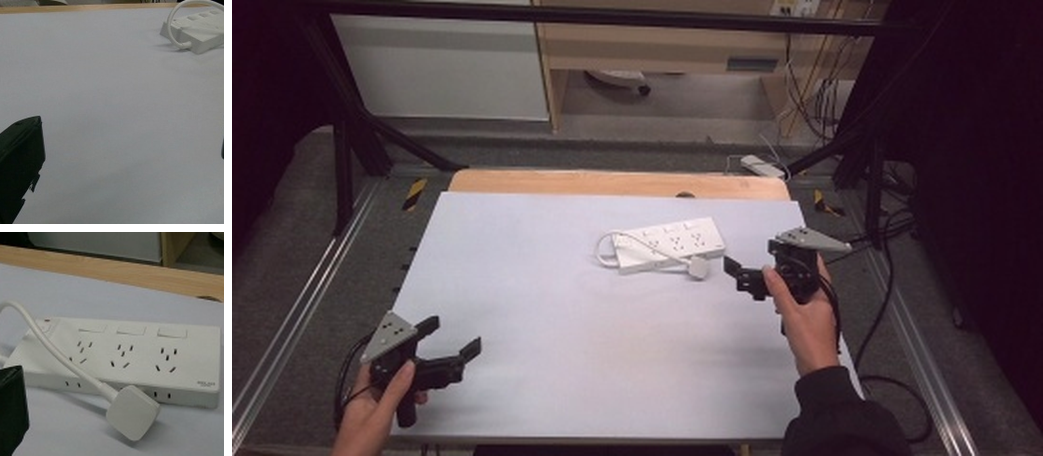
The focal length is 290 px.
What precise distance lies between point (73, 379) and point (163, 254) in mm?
1390

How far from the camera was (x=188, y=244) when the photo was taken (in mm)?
1807

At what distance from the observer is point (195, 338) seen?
0.916 feet

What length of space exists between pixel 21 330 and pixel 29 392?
11.0 cm

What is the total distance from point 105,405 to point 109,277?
0.909ft

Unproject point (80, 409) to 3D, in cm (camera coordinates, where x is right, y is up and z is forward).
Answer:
(-2.9, -6.2, 26.9)

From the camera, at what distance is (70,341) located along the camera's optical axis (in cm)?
30.6

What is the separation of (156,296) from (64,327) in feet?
0.442

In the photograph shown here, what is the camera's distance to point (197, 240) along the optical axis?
6.069 ft

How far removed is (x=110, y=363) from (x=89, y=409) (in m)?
0.047

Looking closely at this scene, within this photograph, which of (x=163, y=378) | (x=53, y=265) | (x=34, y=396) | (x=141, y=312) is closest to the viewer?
(x=163, y=378)

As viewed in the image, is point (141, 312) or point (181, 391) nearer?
point (181, 391)

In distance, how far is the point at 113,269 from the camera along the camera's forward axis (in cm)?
50.4

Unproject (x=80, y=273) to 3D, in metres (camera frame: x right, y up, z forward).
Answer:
(-0.054, 0.124, 0.511)

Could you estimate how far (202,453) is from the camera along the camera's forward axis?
0.217m

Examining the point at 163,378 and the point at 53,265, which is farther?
the point at 53,265

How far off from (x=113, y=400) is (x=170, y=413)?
57 mm

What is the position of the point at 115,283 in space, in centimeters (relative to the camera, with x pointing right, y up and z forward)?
(0.7, 8.9, 42.5)

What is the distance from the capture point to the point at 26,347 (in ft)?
1.021

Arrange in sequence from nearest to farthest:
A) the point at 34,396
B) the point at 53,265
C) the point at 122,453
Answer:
the point at 122,453, the point at 34,396, the point at 53,265

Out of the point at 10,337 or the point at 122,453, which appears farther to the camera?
the point at 10,337

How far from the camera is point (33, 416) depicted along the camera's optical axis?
27.2 centimetres

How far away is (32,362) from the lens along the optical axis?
29.3 cm
